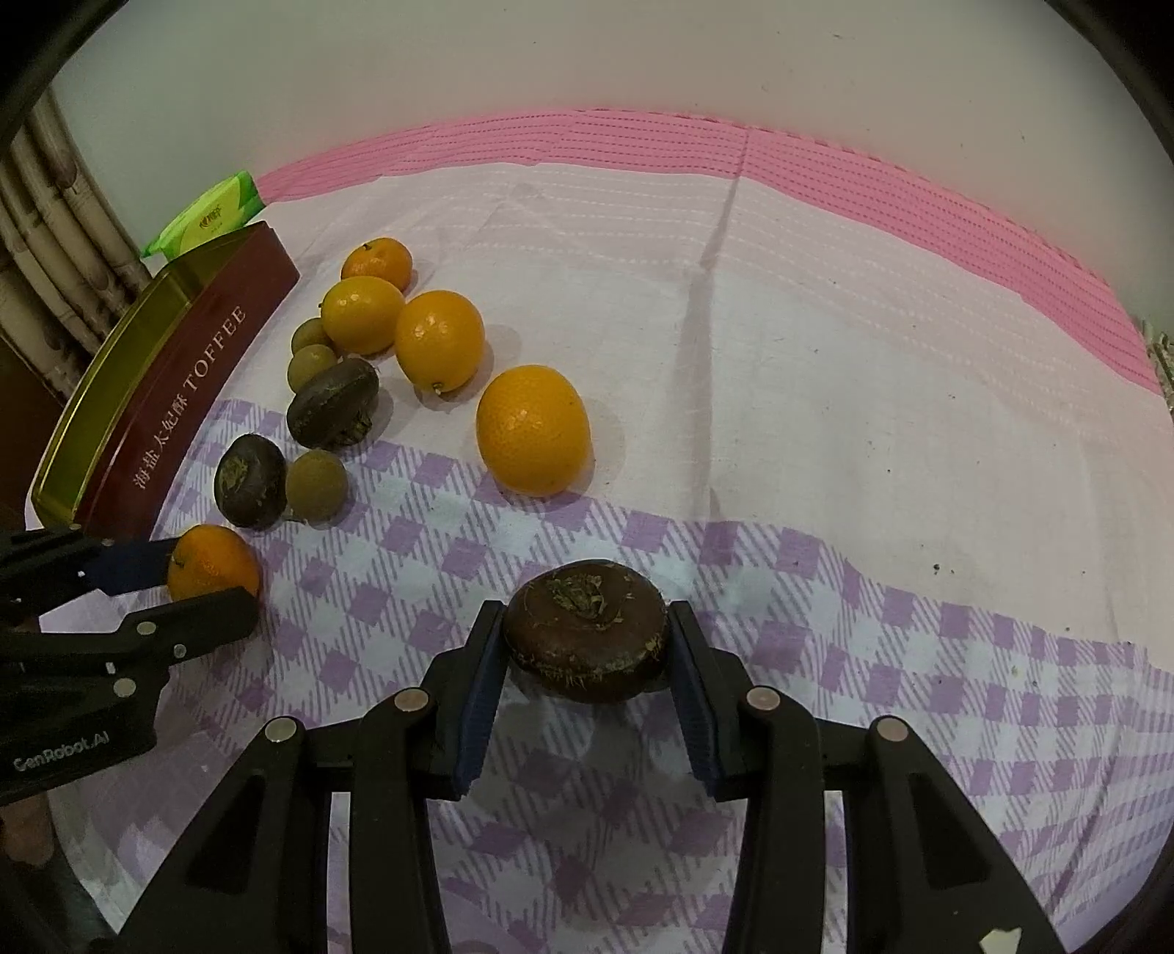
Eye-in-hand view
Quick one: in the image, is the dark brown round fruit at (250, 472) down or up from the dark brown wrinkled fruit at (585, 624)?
up
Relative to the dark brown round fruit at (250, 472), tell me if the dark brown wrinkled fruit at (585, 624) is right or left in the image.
right
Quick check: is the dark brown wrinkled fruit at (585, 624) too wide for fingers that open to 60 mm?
nope
